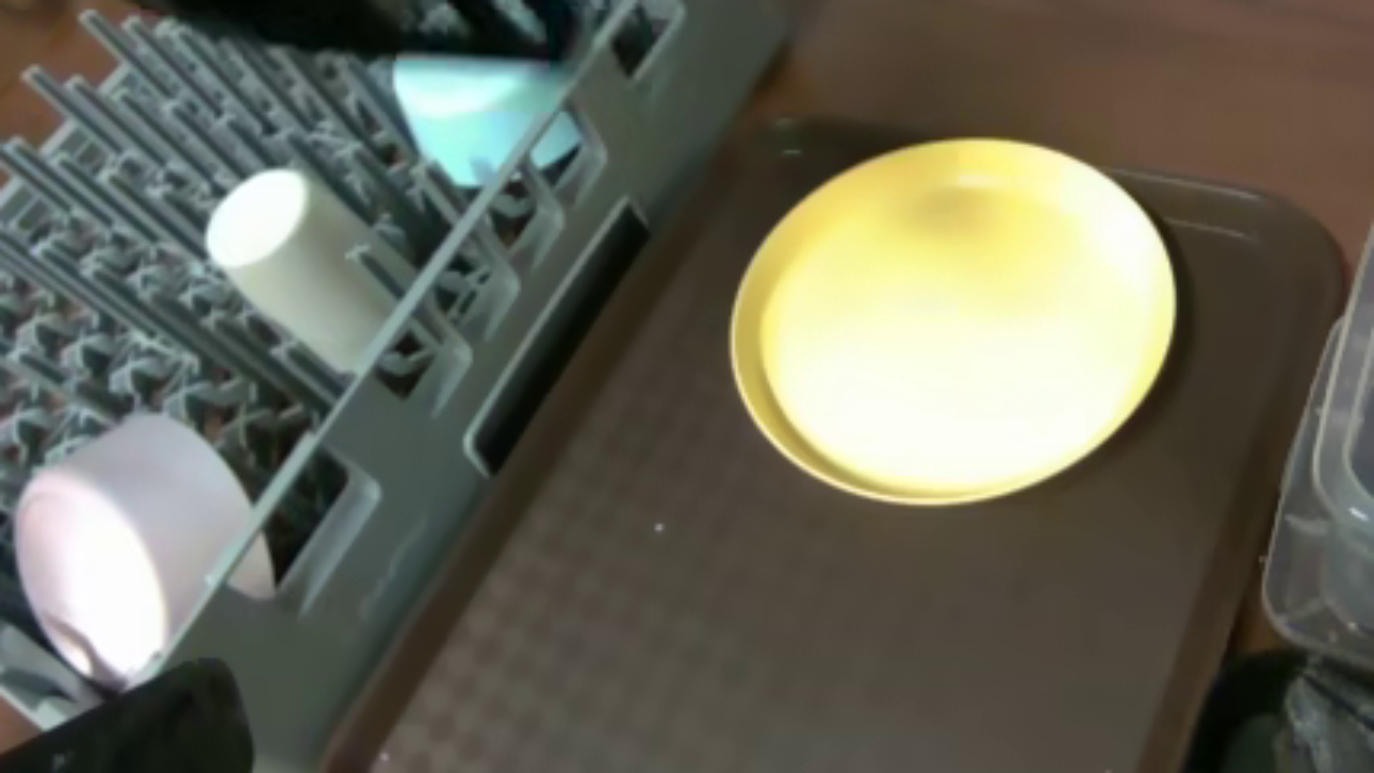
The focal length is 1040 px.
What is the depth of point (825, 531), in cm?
42.0
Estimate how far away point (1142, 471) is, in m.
0.394
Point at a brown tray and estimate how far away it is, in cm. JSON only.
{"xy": [771, 717], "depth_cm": 38.7}
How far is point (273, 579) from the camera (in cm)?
40.6
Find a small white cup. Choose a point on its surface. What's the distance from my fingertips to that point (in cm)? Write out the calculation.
Where the fingertips would meet: at (742, 756), depth ~ 9.5 cm
Small white cup: at (132, 512), depth ~ 39.7 cm
Ahead = object depth - fingertip depth = 39.7 - 9.5 = 30.2 cm
Right of the fingertips ~ -23.6 cm
Down from the fingertips ~ 1.8 cm
Total distance = sqrt(ahead**2 + right**2 + down**2) = sqrt(30.2**2 + (-23.6)**2 + 1.8**2) = 38.4 cm
